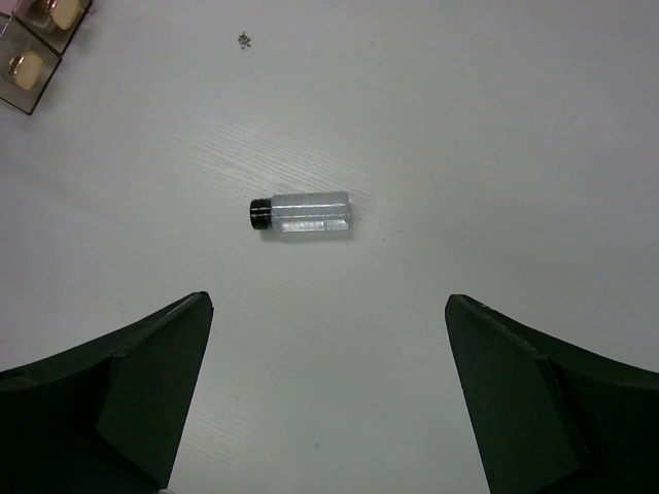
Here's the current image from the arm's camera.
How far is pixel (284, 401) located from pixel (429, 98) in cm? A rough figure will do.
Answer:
32
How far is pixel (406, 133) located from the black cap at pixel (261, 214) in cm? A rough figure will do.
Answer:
16
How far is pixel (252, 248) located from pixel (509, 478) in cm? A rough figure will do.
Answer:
32
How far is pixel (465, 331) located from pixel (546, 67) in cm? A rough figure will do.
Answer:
38
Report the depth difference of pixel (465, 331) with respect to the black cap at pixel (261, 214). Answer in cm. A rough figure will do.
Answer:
-24
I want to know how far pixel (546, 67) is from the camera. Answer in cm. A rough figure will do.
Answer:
40
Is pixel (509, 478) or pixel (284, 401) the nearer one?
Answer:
pixel (509, 478)
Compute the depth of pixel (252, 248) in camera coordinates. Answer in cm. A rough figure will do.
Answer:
39
